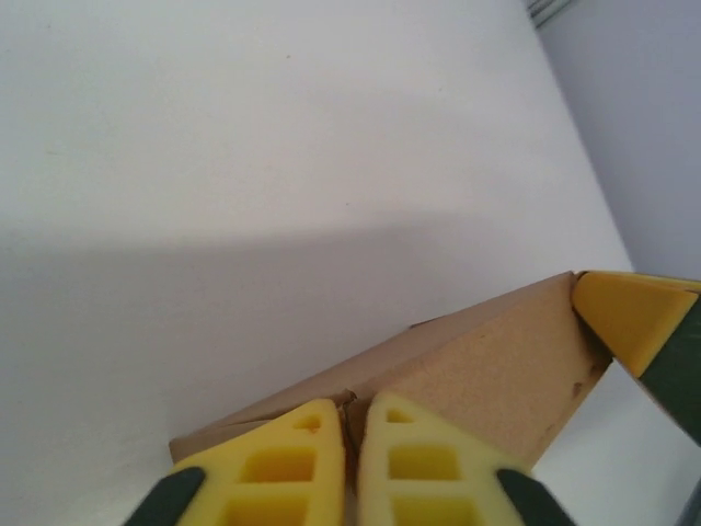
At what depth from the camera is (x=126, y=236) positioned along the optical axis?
162 millimetres

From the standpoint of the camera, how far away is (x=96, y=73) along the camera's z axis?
0.572 ft

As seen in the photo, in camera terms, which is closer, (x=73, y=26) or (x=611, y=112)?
(x=73, y=26)

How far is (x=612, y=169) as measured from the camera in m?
0.664

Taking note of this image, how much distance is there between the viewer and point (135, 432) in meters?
0.144

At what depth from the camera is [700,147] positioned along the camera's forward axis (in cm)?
58.5

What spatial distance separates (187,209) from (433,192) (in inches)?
7.05

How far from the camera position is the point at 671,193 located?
0.614 meters

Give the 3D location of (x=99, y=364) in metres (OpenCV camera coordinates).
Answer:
(-0.083, 0.034, 0.143)

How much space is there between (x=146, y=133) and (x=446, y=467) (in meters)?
0.174

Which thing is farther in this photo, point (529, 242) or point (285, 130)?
point (529, 242)

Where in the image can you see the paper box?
(482, 362)

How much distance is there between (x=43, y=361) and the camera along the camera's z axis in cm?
13.4

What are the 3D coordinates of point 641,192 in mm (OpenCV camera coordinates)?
(444, -106, 641)

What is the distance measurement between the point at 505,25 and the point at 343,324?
1.578 feet

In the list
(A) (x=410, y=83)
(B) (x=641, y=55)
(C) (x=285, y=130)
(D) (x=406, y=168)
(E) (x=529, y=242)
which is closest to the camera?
(C) (x=285, y=130)

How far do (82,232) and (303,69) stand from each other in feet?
0.535

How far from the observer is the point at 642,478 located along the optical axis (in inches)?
14.77
